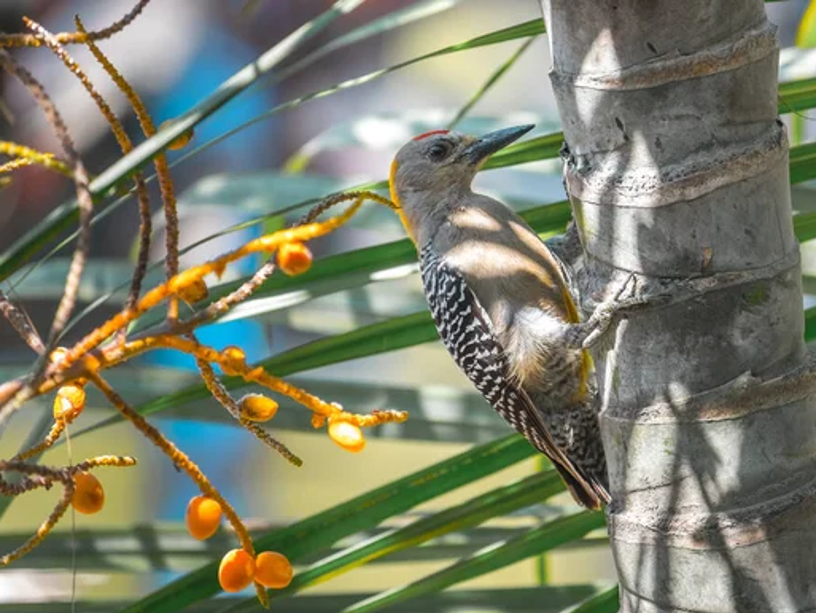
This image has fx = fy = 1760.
| the woodpecker distance to camera | 835mm |
| farther from lens, pixel 749,343 or pixel 533,319 | Pixel 533,319 |
| viewer distance to pixel 551,389 | 855mm |
| est. distance pixel 533,319 to the woodpecker located at 503,304 | 21mm |
| distance camera to pixel 336,390 | 768mm |
